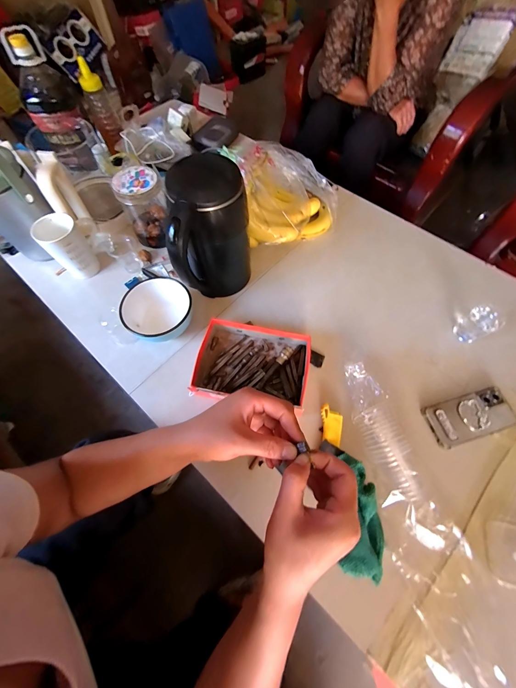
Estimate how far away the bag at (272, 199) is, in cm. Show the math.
Opposite edges: (247, 137), (282, 243)
True span: about 27.2 cm
Span in the image = sqrt((282 - 247)^2 + (243 - 137)^2) = 112 px
Focal length: about 270 px
Depth = focal length * true span / span in the image = 270 * 27.2 / 112 = 65.6 cm
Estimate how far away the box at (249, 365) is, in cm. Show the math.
Opposite edges: (197, 354), (308, 375)
True span: about 22.2 cm
Span in the image = sqrt((308 - 197)^2 + (375 - 354)^2) = 113 px
Depth = focal length * true span / span in the image = 270 * 22.2 / 113 = 53.0 cm
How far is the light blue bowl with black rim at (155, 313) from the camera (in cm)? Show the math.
Opposite edges: (118, 309), (191, 309)
True span: about 15.4 cm
Span in the image = 191 - 118 = 73 px
Depth = focal length * true span / span in the image = 270 * 15.4 / 73 = 57.0 cm
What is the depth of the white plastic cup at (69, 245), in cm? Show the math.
Opposite edges: (40, 218), (98, 272)
True span: about 18.2 cm
Span in the image = sqrt((98 - 40)^2 + (272 - 218)^2) = 79 px
Depth = focal length * true span / span in the image = 270 * 18.2 / 79 = 62.2 cm
